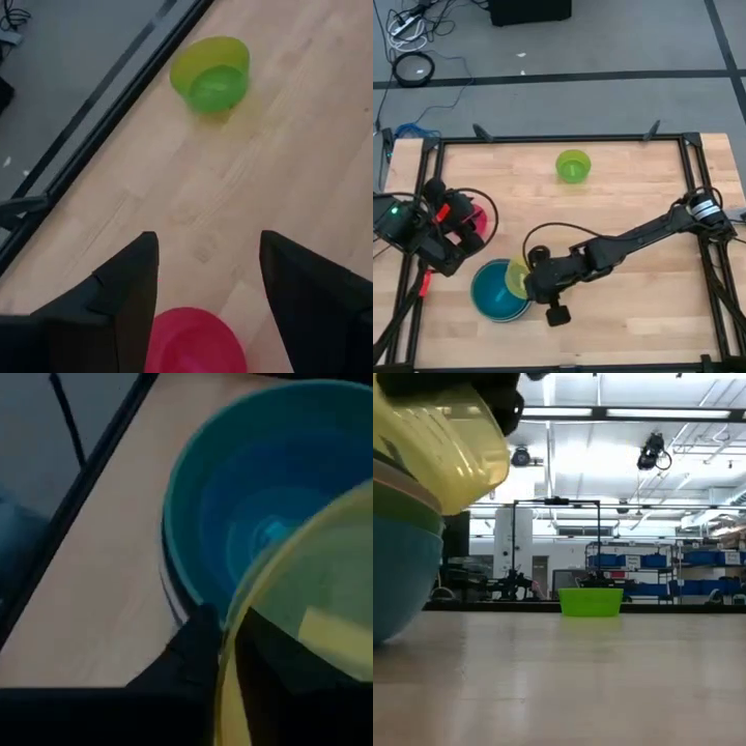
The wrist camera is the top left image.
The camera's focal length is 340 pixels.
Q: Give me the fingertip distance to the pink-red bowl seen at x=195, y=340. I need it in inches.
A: About 11.5 inches from the pink-red bowl seen at x=195, y=340.
